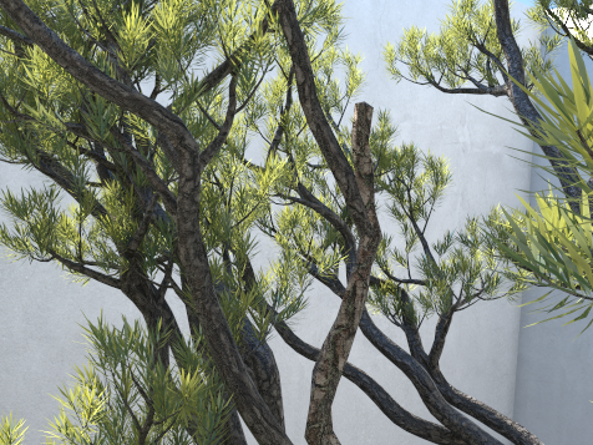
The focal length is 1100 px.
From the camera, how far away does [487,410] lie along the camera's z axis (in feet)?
6.51

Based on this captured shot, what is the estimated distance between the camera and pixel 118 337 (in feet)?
3.41

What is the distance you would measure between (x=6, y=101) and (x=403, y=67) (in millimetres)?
4103

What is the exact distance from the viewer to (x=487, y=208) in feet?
18.8

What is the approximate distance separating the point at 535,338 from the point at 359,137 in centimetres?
502

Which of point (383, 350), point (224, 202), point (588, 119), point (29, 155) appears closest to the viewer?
point (588, 119)

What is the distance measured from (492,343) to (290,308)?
465cm

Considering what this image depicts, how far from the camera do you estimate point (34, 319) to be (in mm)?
4087

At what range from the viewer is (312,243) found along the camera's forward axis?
78.4 inches

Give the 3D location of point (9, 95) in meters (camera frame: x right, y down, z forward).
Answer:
(-0.35, -0.15, 1.39)

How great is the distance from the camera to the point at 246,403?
1000 millimetres

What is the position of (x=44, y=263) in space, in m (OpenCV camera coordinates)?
(-0.92, 0.15, 4.11)

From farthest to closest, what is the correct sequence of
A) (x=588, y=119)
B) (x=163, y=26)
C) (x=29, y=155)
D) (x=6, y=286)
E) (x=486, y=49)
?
(x=6, y=286) > (x=486, y=49) > (x=29, y=155) > (x=163, y=26) > (x=588, y=119)

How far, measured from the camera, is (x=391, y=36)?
5.26m

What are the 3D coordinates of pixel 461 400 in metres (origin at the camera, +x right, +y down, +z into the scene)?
(0.31, 0.33, 2.01)

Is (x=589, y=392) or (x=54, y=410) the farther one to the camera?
(x=589, y=392)

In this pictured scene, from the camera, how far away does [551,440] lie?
5713 mm

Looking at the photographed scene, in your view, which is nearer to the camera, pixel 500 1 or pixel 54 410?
pixel 500 1

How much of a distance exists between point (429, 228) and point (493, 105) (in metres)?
0.81

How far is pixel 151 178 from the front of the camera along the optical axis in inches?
39.2

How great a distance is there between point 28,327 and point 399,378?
1974 mm

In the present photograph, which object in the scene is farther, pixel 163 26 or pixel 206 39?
pixel 206 39

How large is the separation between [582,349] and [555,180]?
92 centimetres
